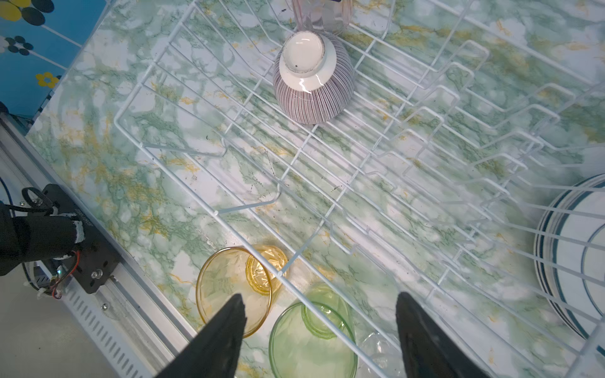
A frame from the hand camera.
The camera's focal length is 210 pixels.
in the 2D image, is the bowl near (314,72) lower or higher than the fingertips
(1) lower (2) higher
(2) higher

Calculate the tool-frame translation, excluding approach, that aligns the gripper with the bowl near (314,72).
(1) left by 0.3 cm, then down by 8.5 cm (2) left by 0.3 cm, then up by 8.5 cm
(2) left by 0.3 cm, then up by 8.5 cm

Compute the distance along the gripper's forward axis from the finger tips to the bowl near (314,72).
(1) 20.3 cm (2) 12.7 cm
(1) 20.3 cm

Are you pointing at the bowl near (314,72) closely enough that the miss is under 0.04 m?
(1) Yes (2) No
(2) No

